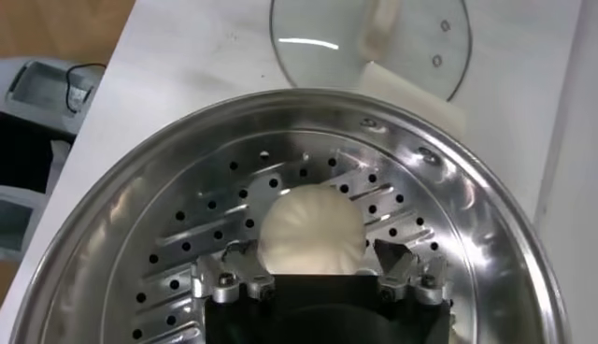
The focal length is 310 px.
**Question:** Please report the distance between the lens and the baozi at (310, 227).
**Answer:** 209mm

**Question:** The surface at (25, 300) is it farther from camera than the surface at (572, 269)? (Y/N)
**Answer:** N

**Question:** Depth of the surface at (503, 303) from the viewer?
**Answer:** 201mm

